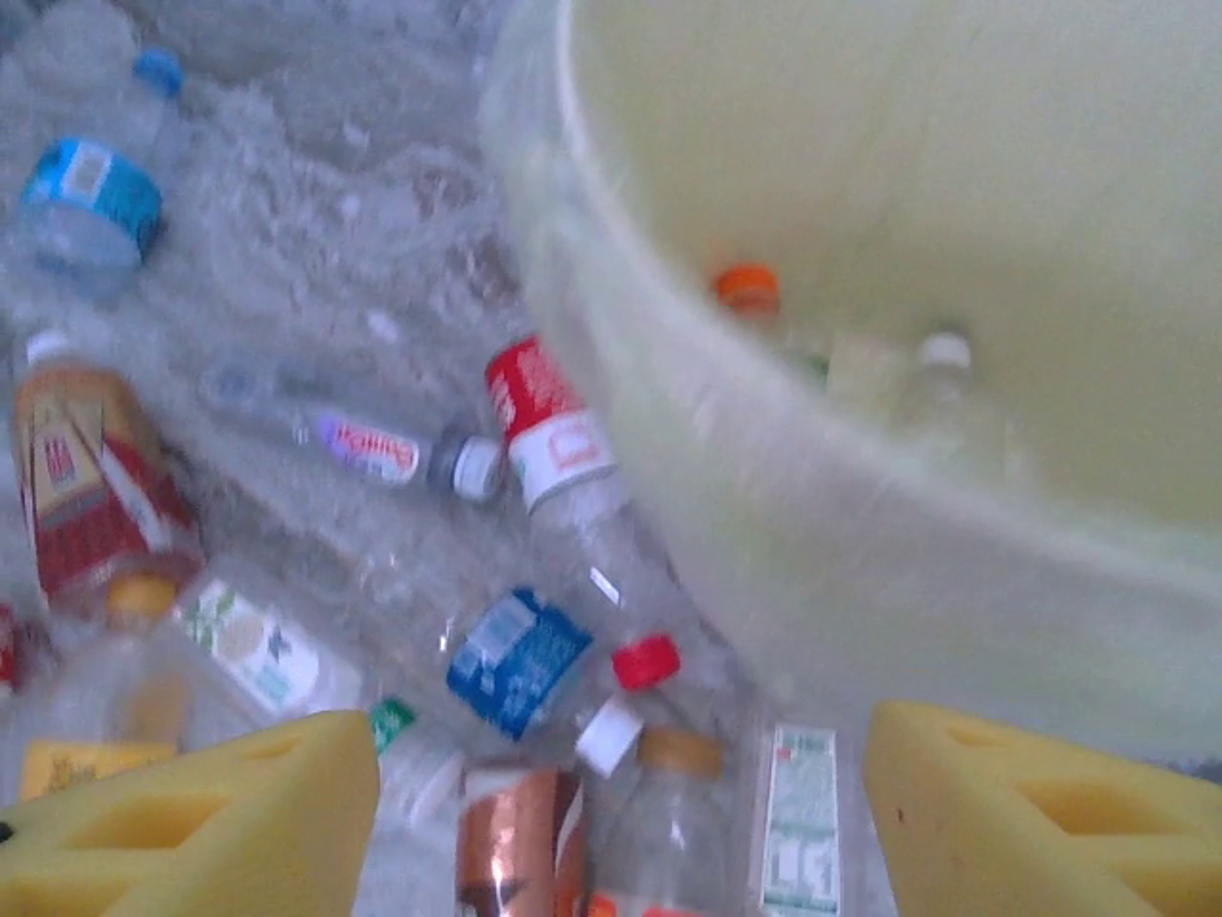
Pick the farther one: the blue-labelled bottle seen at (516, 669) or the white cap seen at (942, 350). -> white cap
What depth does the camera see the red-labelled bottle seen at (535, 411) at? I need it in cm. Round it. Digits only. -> 39
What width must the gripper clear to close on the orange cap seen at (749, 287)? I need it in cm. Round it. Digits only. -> 3
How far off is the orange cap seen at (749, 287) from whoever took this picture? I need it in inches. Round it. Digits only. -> 15
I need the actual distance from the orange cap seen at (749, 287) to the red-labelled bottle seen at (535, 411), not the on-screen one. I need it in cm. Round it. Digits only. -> 13
